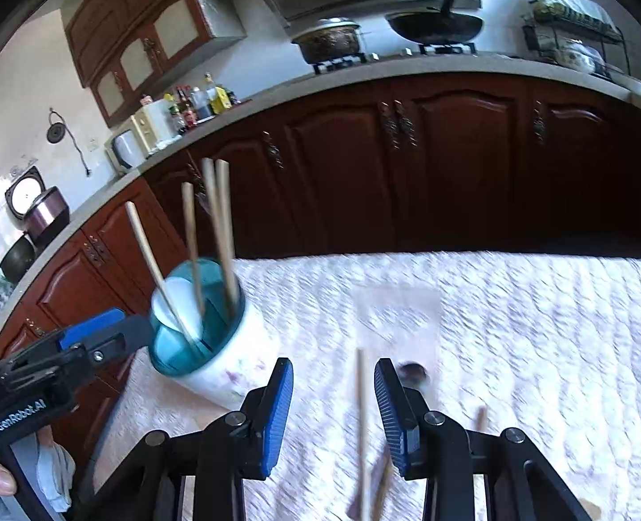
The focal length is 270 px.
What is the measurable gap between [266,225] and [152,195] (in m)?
0.675

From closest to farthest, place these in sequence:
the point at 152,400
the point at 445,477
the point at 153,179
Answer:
the point at 445,477
the point at 152,400
the point at 153,179

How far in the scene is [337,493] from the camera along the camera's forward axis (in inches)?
6.85

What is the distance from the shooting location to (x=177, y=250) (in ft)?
4.475

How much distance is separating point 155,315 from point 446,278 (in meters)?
0.312

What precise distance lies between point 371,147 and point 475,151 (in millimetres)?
314

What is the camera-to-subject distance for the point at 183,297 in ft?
0.891

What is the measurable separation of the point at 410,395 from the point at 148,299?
4.680ft

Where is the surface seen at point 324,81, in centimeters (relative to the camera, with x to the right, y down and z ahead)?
(0.8, -51.6, 66.7)

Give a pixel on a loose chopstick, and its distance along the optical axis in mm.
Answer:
(362, 436), 212 mm

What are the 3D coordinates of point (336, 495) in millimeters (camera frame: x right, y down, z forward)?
(12, 201, 172)

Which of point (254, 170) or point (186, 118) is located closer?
point (254, 170)

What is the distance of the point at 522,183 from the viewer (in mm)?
652

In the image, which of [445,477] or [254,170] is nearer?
[445,477]

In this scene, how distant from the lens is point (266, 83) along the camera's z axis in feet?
4.008

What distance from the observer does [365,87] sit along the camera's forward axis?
0.661 metres

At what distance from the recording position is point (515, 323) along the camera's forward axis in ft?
0.735

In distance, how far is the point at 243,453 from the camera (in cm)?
6.4
